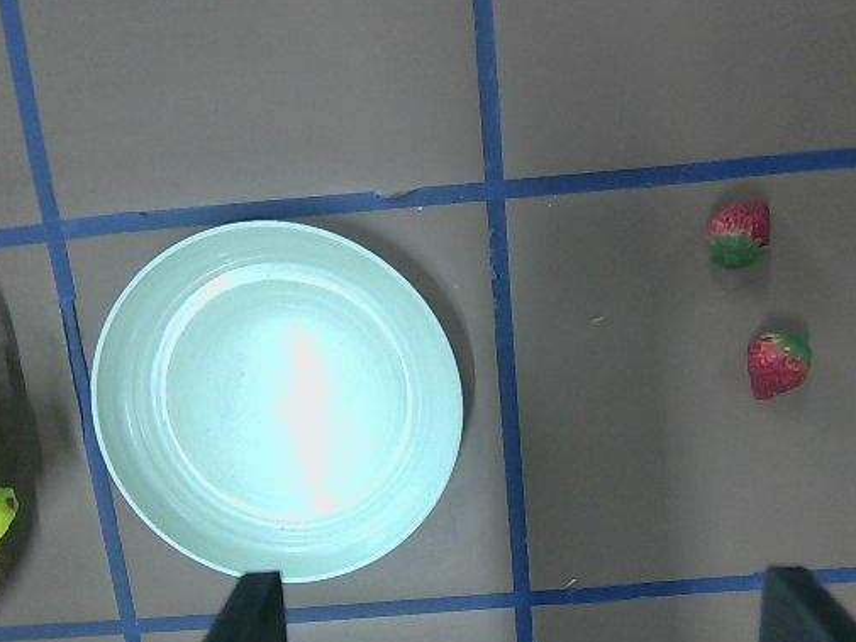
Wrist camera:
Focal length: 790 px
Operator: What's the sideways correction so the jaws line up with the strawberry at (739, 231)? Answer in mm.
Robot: right: 119 millimeters
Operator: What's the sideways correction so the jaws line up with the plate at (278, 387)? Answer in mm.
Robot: left: 120 millimeters
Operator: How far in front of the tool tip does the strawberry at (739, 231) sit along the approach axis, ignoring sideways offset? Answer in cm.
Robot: ~25.6 centimeters
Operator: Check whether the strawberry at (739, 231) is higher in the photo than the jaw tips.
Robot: yes
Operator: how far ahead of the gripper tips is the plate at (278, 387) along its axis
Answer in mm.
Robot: ~278 millimeters
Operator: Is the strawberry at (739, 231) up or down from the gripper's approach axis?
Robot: up
